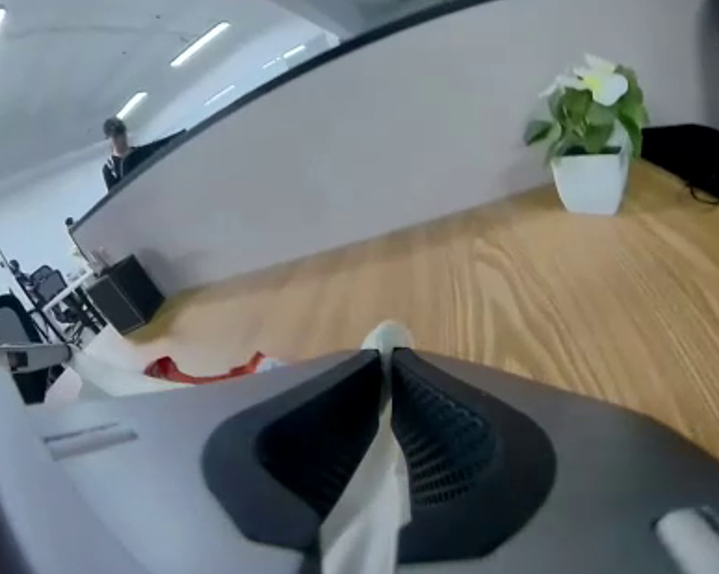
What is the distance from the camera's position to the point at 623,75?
0.375ft

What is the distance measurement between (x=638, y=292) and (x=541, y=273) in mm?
75

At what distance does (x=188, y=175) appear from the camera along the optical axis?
377mm

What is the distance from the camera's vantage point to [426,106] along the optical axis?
26.2 cm

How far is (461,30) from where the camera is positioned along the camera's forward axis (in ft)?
0.656

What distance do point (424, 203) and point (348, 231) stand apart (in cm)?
11.4

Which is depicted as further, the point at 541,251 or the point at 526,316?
the point at 541,251

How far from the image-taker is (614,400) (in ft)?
0.381

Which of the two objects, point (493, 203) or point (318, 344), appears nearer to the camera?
point (318, 344)

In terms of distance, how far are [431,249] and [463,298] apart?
9.0 centimetres

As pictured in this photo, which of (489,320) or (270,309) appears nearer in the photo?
(489,320)

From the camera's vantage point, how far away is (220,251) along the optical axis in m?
0.462

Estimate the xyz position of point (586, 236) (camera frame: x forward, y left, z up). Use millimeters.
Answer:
(203, -201, 35)

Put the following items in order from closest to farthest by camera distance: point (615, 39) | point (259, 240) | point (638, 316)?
point (638, 316), point (615, 39), point (259, 240)

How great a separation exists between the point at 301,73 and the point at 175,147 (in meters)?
0.234

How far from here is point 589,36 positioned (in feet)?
0.541

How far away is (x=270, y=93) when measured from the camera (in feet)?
0.926

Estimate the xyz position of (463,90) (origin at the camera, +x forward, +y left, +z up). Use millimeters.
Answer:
(241, -112, 210)

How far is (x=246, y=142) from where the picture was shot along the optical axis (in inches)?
12.92

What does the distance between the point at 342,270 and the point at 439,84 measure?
0.248 metres

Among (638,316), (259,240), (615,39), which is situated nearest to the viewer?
(638,316)

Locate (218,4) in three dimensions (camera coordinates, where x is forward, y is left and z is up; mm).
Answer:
(2695, 2347, 4061)

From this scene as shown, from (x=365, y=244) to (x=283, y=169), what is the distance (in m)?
0.149
